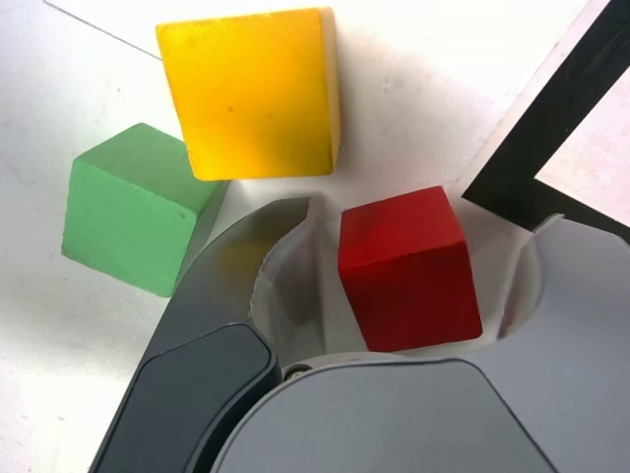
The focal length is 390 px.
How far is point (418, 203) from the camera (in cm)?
13.6
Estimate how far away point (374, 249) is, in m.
0.122
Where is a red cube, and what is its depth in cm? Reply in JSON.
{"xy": [409, 269], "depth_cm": 11.7}
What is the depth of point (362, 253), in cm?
12.3
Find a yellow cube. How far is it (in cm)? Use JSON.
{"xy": [250, 94], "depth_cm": 9.5}
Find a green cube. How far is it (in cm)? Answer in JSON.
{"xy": [128, 210], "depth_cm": 11.8}
